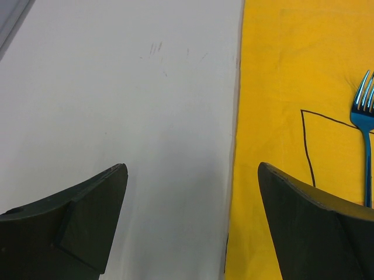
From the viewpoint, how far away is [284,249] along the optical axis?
0.350ft

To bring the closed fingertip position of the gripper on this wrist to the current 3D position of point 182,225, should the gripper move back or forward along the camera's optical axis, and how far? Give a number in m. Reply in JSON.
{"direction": "forward", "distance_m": 0.028}

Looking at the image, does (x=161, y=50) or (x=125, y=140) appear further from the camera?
(x=161, y=50)

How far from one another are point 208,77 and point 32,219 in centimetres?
20.6

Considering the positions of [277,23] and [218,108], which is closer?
[218,108]

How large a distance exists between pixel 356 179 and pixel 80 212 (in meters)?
0.21

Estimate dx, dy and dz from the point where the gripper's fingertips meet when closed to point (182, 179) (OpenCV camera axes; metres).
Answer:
(-0.008, 0.014, 0.043)

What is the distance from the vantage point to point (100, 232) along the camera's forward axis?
0.354ft

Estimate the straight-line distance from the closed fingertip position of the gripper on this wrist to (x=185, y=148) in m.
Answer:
0.06

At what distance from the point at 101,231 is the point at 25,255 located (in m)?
0.05

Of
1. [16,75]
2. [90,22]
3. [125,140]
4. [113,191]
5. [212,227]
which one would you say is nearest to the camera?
[113,191]

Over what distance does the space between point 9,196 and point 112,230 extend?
0.397 feet

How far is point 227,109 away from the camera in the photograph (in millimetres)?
222

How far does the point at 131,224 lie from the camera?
0.580 ft

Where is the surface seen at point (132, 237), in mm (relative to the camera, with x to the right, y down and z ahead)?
(-44, 74, 173)

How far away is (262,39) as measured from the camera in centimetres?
26.1

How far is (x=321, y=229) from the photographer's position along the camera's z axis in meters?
0.08

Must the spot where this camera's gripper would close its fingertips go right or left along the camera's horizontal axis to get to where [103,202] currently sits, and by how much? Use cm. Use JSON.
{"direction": "left", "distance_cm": 4.4}

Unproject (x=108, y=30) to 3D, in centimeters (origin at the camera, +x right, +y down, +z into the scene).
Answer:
(-9.7, -13.0, 26.6)

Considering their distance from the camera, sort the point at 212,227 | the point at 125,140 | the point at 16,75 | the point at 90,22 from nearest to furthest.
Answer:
the point at 212,227 < the point at 125,140 < the point at 16,75 < the point at 90,22

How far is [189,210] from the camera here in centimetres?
18.2

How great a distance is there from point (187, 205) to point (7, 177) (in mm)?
154

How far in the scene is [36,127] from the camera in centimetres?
21.2

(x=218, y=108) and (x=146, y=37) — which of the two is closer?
(x=218, y=108)

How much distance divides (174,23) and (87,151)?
0.18 metres

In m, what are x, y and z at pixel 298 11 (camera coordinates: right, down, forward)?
(0.136, -0.163, 0.283)

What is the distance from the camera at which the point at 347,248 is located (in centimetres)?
6.3
